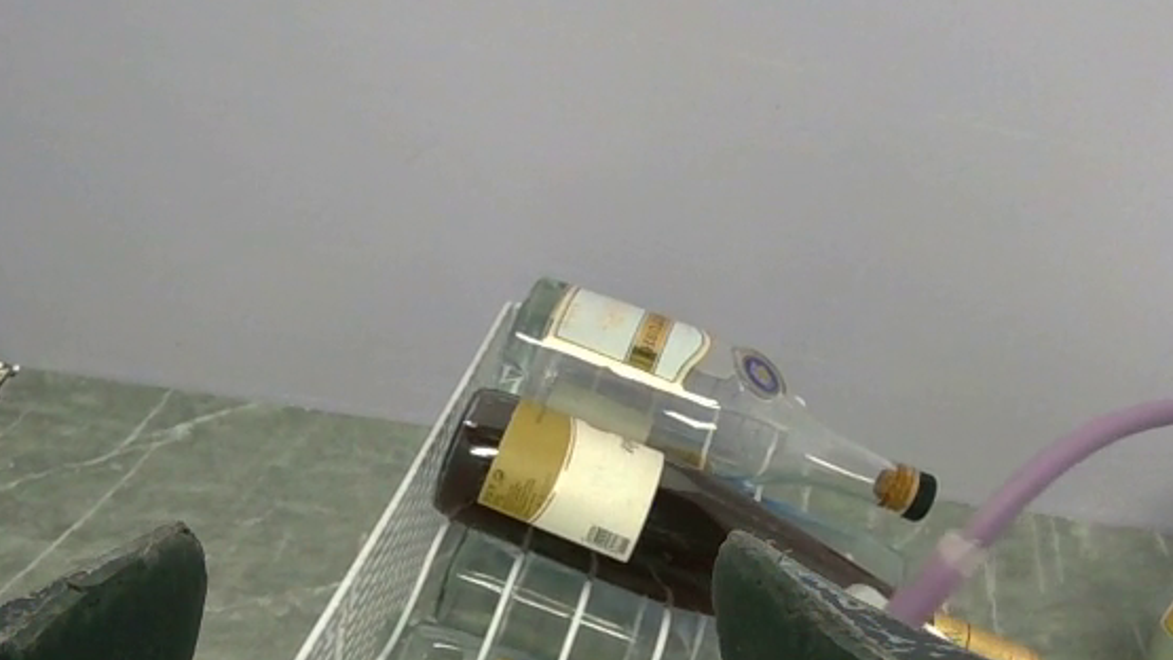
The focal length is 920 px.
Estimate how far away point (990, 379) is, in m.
0.675
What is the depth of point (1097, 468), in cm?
72.6
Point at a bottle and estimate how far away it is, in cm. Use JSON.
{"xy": [605, 360], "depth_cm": 50.4}
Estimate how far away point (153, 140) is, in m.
0.587
